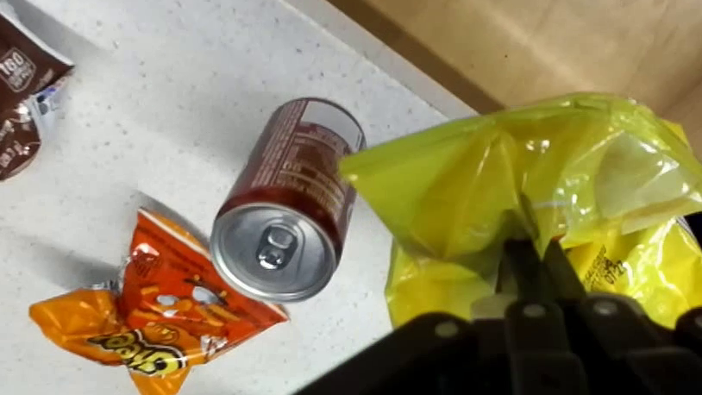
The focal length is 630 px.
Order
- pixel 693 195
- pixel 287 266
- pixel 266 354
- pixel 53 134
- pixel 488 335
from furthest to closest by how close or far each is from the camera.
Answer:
pixel 266 354 > pixel 53 134 > pixel 287 266 > pixel 693 195 > pixel 488 335

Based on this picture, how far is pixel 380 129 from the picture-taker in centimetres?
35.1

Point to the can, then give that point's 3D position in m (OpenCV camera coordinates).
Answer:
(289, 206), at (-0.024, 0.004, 0.260)

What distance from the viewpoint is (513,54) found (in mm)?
471

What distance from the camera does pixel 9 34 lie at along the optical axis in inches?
12.60

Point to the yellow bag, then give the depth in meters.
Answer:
(534, 174), 0.157 meters

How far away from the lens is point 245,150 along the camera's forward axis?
1.215ft

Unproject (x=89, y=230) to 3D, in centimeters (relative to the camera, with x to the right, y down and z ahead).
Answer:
(-16.4, 2.1, 42.0)

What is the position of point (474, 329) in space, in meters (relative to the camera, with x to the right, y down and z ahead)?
(0.023, 0.025, 0.117)

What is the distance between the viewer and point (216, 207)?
0.396m

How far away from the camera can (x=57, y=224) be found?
1.380 feet

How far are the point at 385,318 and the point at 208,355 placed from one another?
11.6 cm

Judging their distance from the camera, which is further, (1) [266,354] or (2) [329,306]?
(1) [266,354]

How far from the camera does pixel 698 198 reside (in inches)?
6.07

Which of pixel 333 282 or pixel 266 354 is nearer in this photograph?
pixel 333 282

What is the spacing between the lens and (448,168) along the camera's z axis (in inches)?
6.46

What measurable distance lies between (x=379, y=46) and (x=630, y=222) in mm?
223

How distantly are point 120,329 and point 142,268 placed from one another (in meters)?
0.040

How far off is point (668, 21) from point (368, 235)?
0.891 ft
